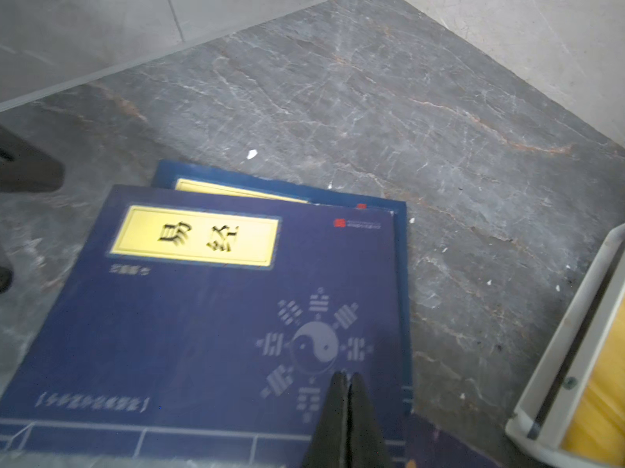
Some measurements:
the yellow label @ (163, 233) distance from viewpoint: 161 mm
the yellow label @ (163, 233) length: 92 mm
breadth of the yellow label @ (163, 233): 31 mm
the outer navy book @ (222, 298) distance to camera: 147 mm
